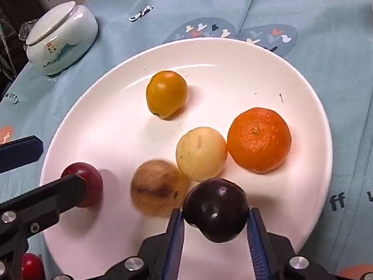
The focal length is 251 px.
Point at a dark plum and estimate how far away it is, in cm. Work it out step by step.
Pixel: (217, 211)
Opposite edges: (192, 188), (243, 229)
Size in pixels = √((243 − 192)² + (229 − 188)²) = 65 px
Actual size ≈ 3.0 cm
Depth = focal length × actual size ÷ size in pixels = 251 × 3.0 ÷ 65 = 11.6 cm
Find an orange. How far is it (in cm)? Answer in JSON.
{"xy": [258, 146], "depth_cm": 16.1}
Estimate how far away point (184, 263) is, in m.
0.16
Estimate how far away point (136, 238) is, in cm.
17.8
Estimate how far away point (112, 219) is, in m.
0.19
